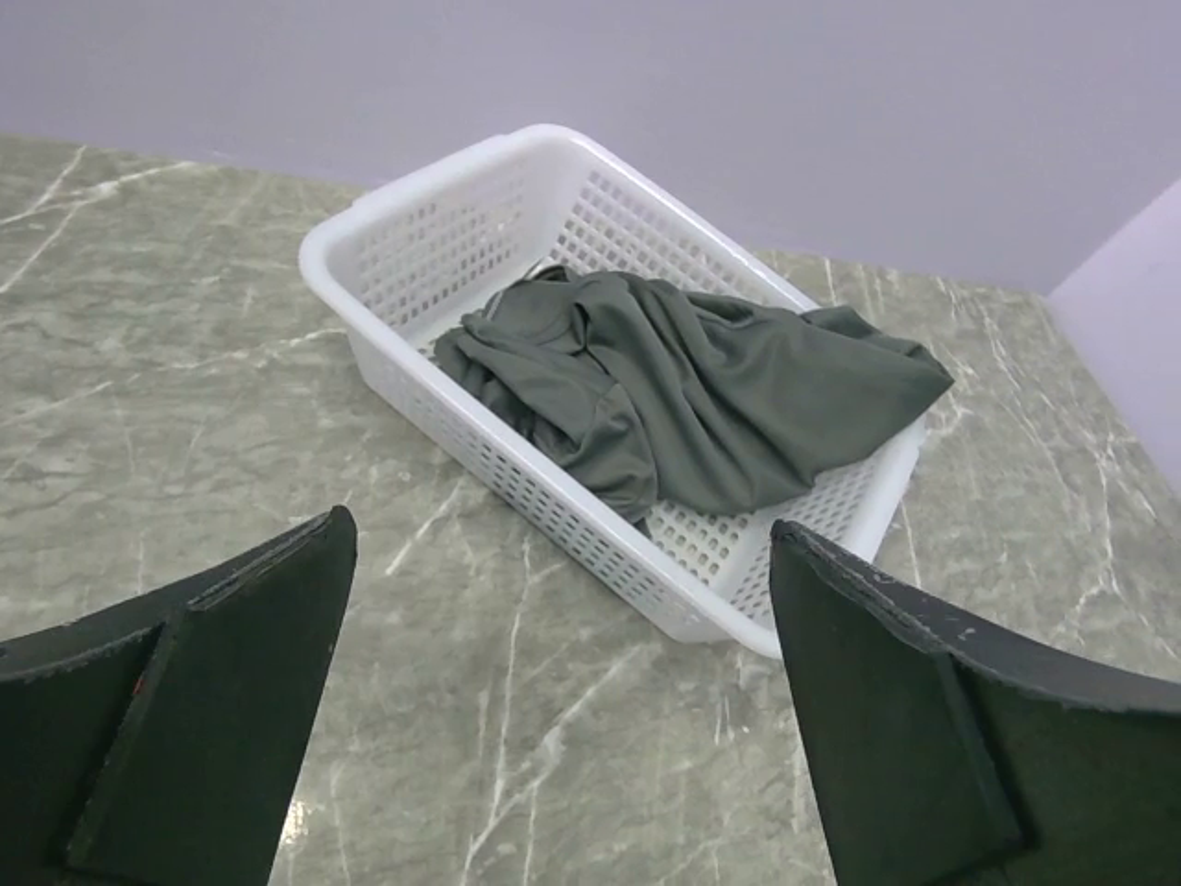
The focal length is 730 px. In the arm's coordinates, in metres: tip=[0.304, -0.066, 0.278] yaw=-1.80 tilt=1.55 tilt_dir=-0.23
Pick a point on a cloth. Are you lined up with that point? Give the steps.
Cloth: at (711, 405)
Spot straight below the gripper: (393, 803)
Offset right in the image ≈ 0.156 m
Offset up in the image ≈ 0.243 m
Image right, in the arm's axes = (cos(yaw), sin(yaw)) = (cos(-1.80), sin(-1.80)) = (-0.227, -0.974)
Image up, in the arm's axes = (-sin(yaw), cos(yaw)) = (0.974, -0.227)
Move = offset right * image right + offset up * image up = 0.156 * (-0.227, -0.974) + 0.243 * (0.974, -0.227) = (0.201, -0.207) m
Target = tip + move = (0.304, -0.066) + (0.201, -0.207) = (0.505, -0.273) m
Length of the move = sqrt(0.201^2 + (-0.207)^2) = 0.289 m
Lined up (within 0.02 m)? 0.289 >= 0.02, so no
